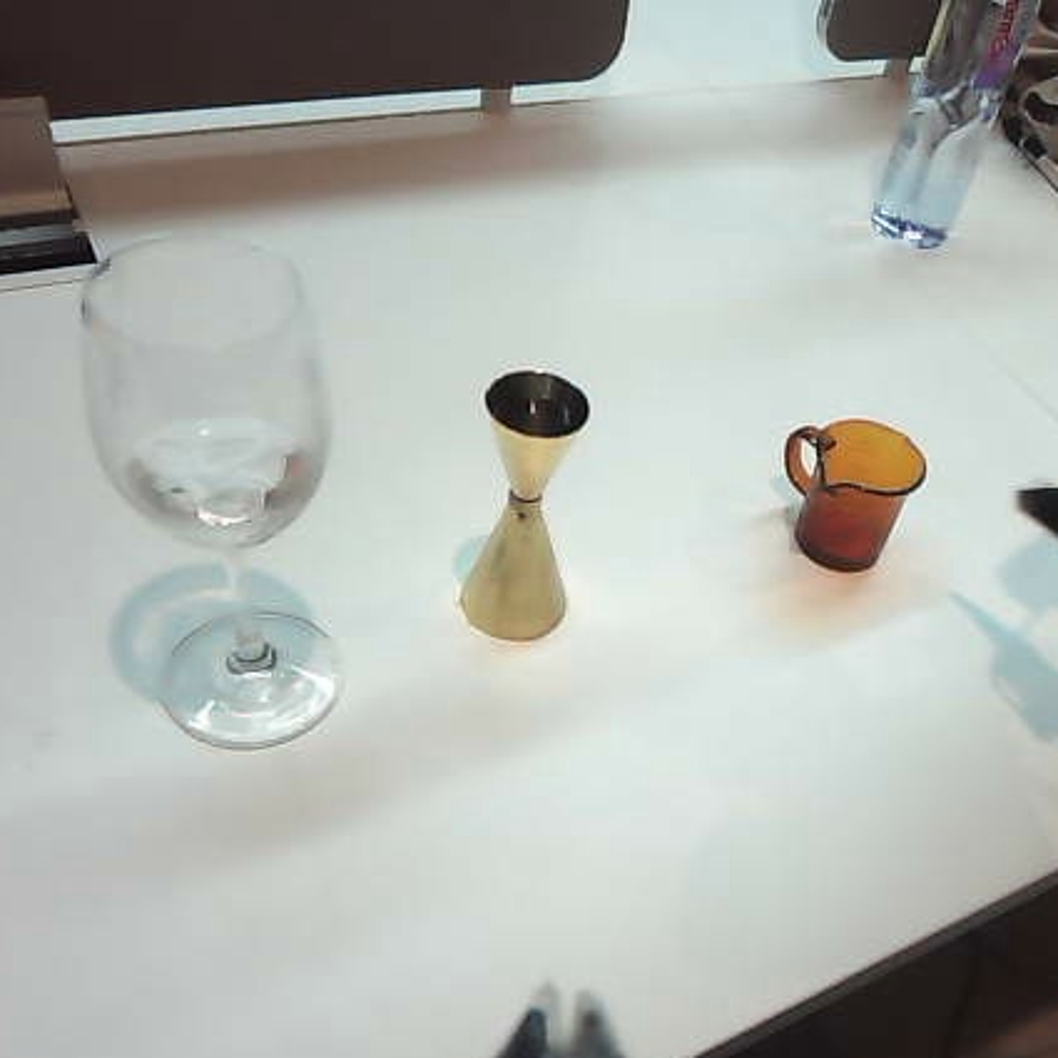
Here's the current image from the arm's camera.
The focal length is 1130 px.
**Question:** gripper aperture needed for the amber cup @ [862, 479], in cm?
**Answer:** 5.8 centimetres

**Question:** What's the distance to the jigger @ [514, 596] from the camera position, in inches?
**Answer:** 20.9 inches

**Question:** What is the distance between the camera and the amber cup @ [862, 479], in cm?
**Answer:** 57.8 centimetres

